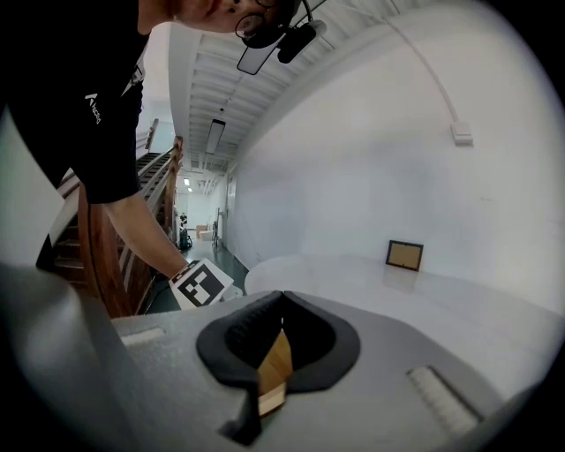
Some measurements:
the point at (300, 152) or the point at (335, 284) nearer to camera point at (335, 284)
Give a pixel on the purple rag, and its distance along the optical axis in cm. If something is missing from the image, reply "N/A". N/A
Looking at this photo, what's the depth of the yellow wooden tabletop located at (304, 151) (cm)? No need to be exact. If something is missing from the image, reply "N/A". N/A
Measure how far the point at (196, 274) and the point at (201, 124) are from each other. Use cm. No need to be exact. 323
